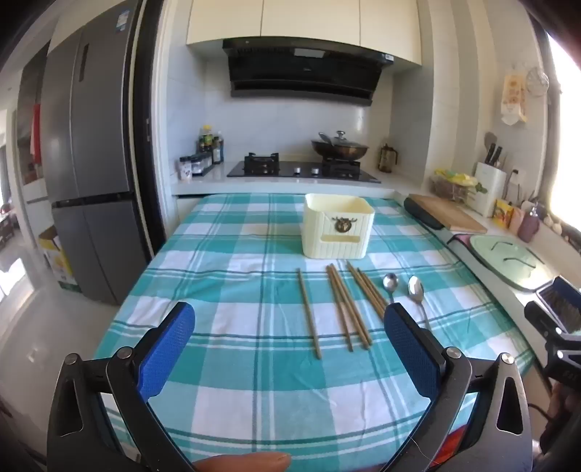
Is the point at 393,369 in excess of 600 mm from the lens?
A: No B: Yes
Answer: A
How far off is the point at 165,350 from whoever took this picture?
A: 74 mm B: 10 mm C: 39 mm D: 20 mm
Answer: A
In terms of distance from the camera, by what margin does the point at 215,77 exceed the point at 146,383?
A: 1033 mm B: 1559 mm
Answer: A
distance from camera to the point at 270,188?
A: 1422 mm B: 3464 mm C: 911 mm D: 2219 mm
Answer: C
